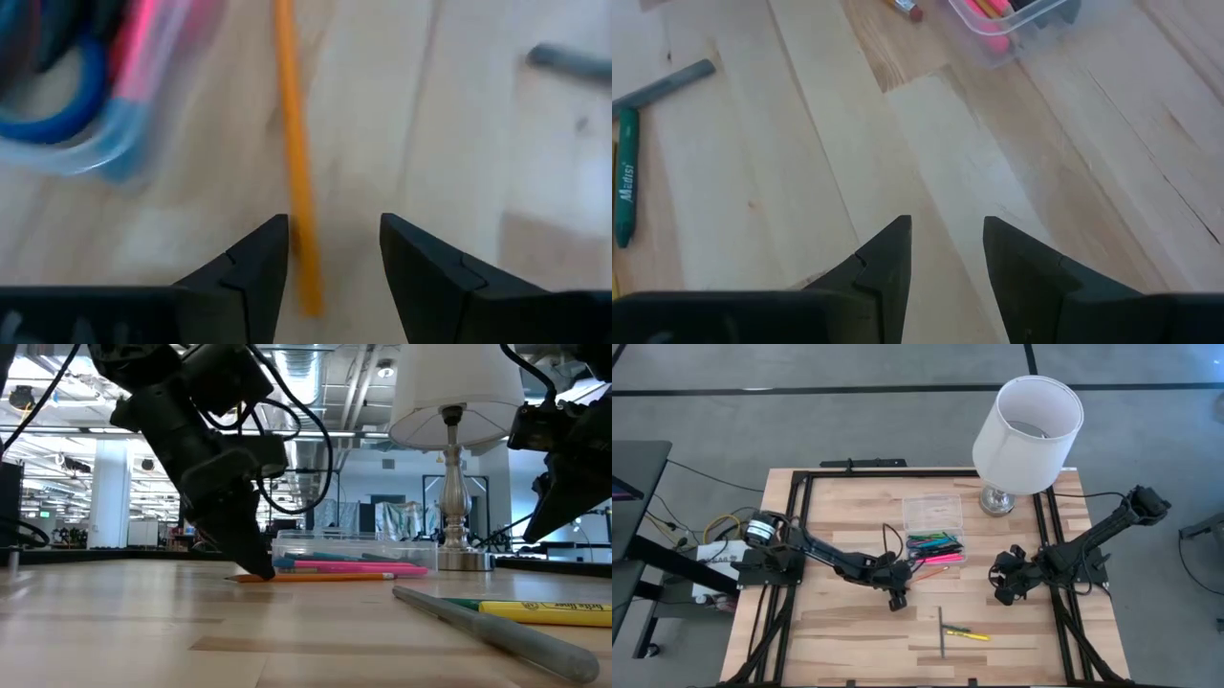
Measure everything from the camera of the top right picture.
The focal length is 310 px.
* **the green marker near (626,192) distance from lens:** 18 centimeters.
* **lateral move to align with the green marker near (626,192):** 18 centimeters left.
